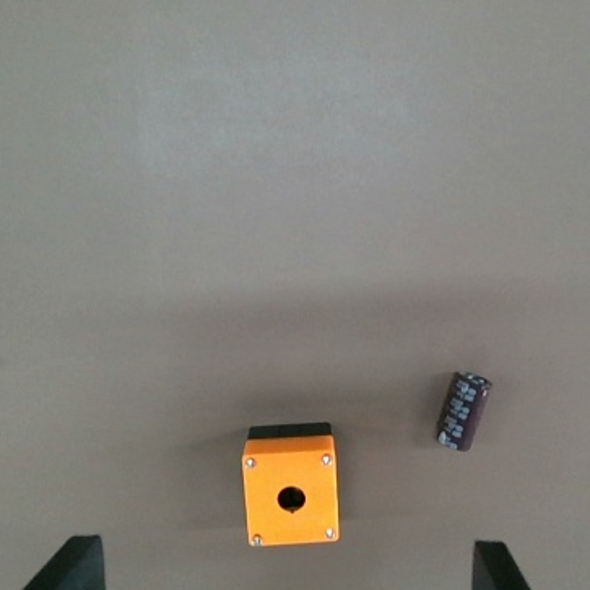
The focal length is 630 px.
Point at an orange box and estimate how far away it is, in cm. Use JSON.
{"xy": [290, 462], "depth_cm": 48.6}
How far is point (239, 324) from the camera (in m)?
0.524
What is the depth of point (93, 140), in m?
0.486
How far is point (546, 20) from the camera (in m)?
0.483
